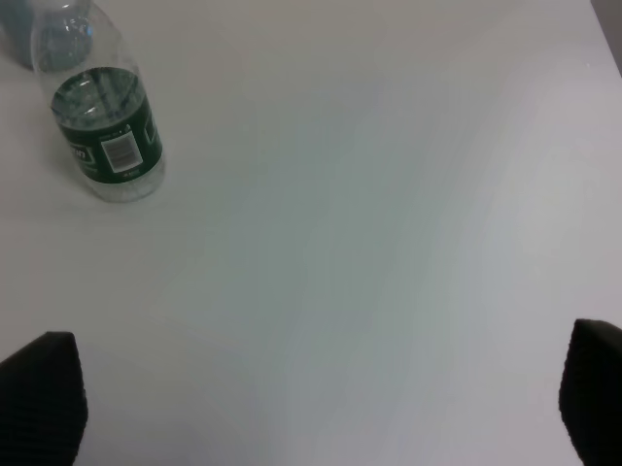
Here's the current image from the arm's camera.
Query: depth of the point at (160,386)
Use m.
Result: Looks like 0.329 m.
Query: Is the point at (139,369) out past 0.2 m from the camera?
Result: Yes
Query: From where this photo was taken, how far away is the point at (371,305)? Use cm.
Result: Approximately 36.0 cm.
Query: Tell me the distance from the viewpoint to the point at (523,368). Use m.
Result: Looks like 0.337 m.
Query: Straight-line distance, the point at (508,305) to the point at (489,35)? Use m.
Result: They're about 0.271 m apart.
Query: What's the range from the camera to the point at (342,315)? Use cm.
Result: Somewhere near 35.6 cm.
